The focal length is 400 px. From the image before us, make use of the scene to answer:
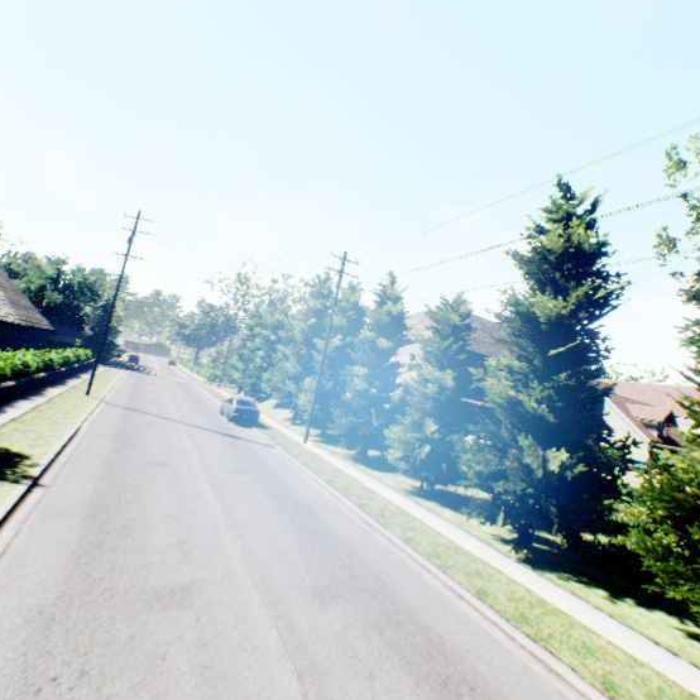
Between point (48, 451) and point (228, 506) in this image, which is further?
point (48, 451)

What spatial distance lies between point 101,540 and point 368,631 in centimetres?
524

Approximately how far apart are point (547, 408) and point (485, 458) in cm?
242

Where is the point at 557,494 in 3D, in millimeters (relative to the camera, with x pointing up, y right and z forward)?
(-4133, 5938, 11958)

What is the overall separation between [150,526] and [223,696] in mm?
4928

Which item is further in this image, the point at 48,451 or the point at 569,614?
the point at 48,451

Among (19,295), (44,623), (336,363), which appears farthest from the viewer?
(19,295)

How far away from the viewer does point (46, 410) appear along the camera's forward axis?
58.1ft

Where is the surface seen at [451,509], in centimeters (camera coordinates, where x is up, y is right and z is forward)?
(-624, 395, 1623)

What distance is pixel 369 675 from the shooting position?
5.79 metres

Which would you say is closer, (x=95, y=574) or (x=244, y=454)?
(x=95, y=574)

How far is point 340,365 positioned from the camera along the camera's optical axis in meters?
27.4

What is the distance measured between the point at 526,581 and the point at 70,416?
60.0ft

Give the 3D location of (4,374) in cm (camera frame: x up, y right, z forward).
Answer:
(-120, -1683, 1926)

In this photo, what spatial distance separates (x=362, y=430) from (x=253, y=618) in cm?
1541

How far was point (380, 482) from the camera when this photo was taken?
1801 cm

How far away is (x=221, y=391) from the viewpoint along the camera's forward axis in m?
51.8

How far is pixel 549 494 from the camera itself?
12652 millimetres

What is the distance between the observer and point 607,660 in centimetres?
744

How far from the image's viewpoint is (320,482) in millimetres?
15854

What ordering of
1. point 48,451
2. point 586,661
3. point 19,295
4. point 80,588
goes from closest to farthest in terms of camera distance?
point 80,588 → point 586,661 → point 48,451 → point 19,295

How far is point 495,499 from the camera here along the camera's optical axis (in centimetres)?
1324

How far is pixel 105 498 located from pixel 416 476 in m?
14.9
